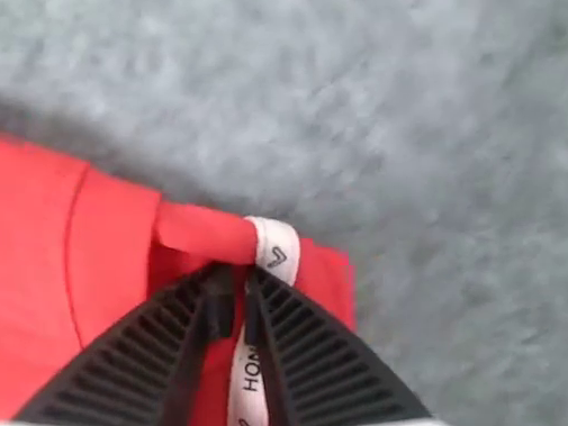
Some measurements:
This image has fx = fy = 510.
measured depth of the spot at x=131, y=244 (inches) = 4.0
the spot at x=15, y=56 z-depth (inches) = 4.2
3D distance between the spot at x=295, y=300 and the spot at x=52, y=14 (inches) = 3.2
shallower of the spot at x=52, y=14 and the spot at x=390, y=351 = spot at x=52, y=14
